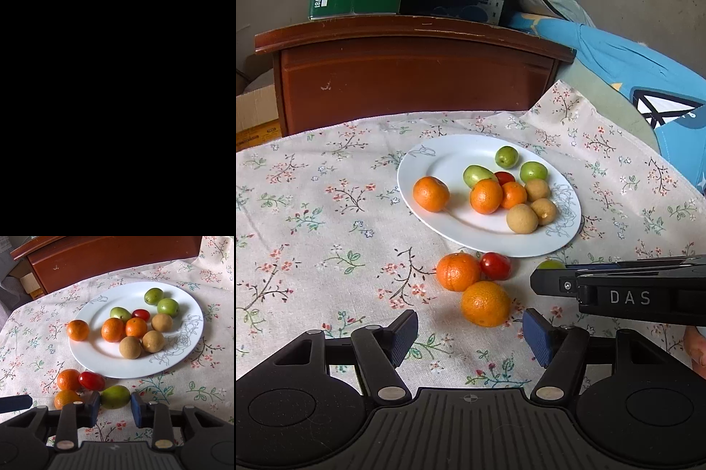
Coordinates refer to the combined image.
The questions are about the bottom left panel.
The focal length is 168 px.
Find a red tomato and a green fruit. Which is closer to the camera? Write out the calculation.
Red tomato: pixel (91, 381), depth ≈ 18.7 cm
Green fruit: pixel (115, 397), depth ≈ 13.8 cm
Compare the depths: 13.8 < 18.7
Closer: green fruit
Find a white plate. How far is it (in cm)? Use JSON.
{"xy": [184, 295], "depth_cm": 24.5}
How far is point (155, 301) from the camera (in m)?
0.25
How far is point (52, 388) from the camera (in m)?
0.22
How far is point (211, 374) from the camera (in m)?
0.17
